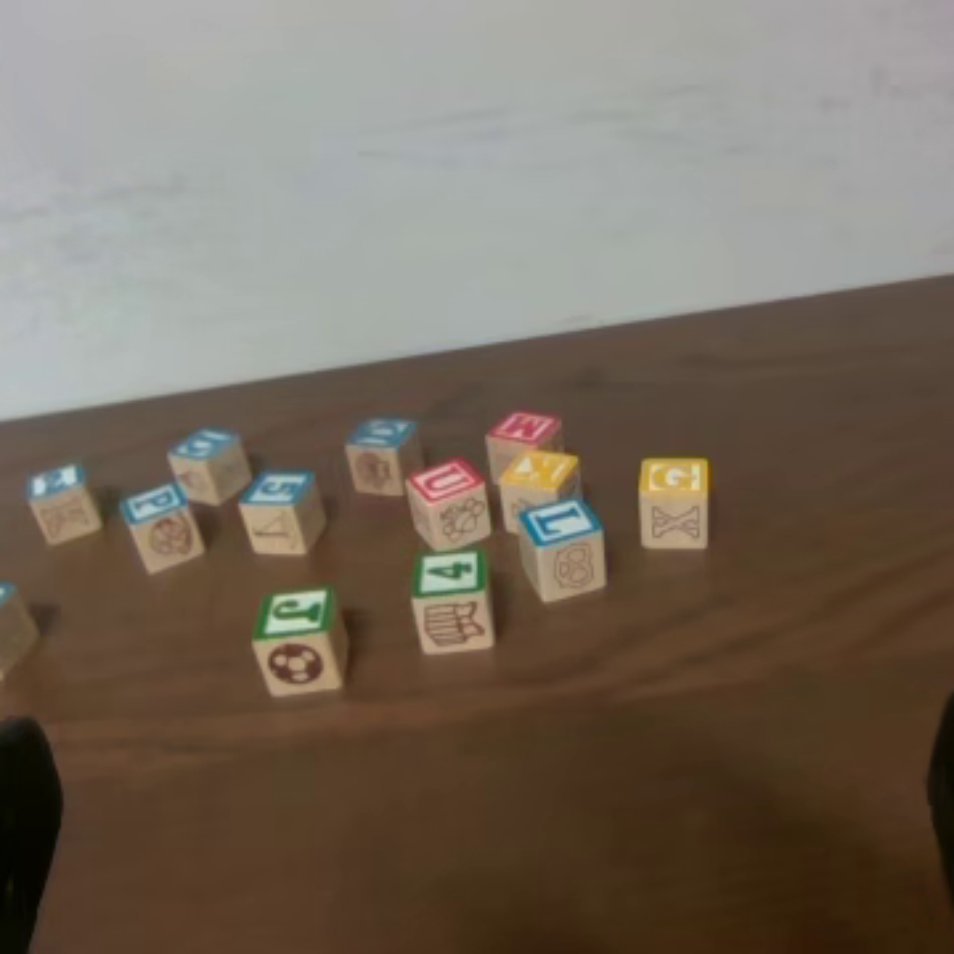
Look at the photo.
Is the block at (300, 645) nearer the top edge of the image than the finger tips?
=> Yes
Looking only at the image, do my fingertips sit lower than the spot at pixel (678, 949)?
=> No
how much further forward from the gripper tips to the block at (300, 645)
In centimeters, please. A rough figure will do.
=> 20 centimetres
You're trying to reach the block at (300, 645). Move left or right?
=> Left
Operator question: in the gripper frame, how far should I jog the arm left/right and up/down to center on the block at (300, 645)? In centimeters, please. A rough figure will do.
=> Left: 7 centimetres / down: 13 centimetres
